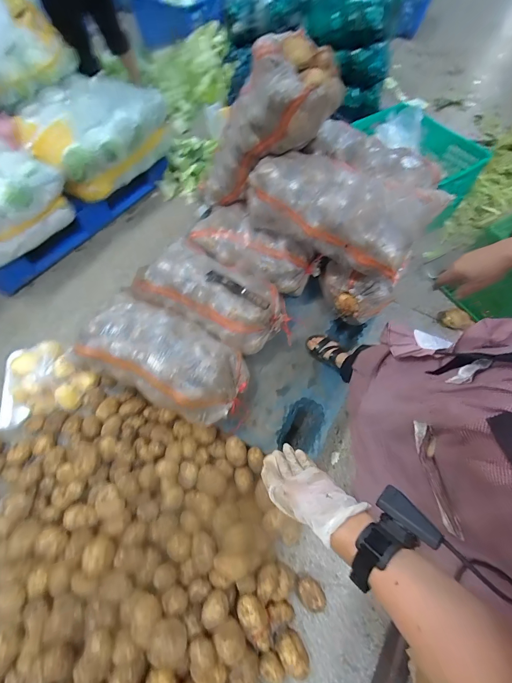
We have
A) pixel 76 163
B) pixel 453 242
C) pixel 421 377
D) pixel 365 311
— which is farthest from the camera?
pixel 453 242

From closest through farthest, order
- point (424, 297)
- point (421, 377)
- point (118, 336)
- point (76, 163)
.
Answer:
1. point (421, 377)
2. point (118, 336)
3. point (76, 163)
4. point (424, 297)

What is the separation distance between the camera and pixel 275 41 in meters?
0.822

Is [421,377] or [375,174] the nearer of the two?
[421,377]

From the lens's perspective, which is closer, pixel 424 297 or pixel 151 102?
pixel 424 297

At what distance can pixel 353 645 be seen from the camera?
0.931 metres

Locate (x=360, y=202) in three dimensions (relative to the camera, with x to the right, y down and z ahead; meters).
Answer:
(0.316, -0.422, 0.928)

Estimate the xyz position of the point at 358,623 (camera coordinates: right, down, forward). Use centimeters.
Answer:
(31.0, 85.4, 92.8)

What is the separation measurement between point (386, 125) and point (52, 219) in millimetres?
1707

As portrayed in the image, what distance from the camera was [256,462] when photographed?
1.013 m

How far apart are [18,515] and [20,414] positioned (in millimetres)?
367

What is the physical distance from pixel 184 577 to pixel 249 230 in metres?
1.194

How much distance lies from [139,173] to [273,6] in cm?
106.9

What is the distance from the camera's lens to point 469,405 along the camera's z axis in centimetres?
36.5

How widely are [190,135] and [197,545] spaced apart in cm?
234.4

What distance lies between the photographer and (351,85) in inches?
65.50

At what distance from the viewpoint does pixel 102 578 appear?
2.823 ft

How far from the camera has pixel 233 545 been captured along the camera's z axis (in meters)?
0.903

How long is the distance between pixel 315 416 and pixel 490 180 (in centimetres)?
173.9

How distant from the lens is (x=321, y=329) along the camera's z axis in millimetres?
1300

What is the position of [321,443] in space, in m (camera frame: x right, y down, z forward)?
(0.224, 0.350, 1.050)

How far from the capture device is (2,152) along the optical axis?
138.6 cm

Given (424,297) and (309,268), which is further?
(424,297)
